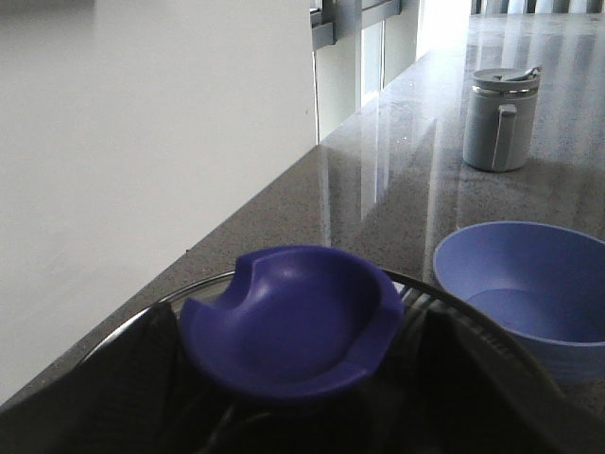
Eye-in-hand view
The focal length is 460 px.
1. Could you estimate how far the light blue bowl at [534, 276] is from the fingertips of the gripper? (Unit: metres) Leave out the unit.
0.352
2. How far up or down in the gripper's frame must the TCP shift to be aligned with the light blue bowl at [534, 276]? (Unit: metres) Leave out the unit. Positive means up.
-0.126
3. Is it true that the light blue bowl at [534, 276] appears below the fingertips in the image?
no
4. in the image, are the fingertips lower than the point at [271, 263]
yes
